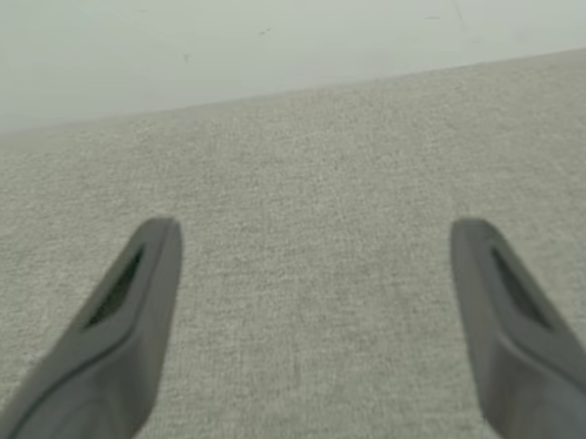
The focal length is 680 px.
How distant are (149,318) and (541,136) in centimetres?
26.4

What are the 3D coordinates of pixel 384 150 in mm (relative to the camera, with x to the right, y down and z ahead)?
(43, -33, 316)

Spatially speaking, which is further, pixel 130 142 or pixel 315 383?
pixel 130 142

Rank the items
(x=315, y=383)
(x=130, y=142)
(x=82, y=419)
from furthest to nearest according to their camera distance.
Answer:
(x=130, y=142) > (x=315, y=383) > (x=82, y=419)

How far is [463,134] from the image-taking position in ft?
1.044

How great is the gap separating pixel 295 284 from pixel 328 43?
1.213 feet

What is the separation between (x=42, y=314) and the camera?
24.9cm

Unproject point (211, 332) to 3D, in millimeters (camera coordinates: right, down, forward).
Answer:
(-27, 38, 228)

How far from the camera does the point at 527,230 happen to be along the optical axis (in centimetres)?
25.2

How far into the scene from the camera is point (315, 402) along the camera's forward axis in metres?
0.199

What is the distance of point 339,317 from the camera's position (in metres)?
0.226

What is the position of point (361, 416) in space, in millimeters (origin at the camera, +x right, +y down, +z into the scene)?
(20, 57, 194)

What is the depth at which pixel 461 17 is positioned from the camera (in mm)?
556

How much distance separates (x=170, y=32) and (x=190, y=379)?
409 millimetres

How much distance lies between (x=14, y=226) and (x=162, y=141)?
0.310 ft

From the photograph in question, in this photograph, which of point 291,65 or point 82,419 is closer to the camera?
point 82,419

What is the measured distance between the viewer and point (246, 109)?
15.43 inches

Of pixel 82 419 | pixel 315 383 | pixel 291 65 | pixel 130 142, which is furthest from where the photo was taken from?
pixel 291 65

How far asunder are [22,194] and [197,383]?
0.557 ft

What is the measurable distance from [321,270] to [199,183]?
9.2 cm

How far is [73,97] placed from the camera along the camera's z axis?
0.586m

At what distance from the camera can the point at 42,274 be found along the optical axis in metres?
0.269
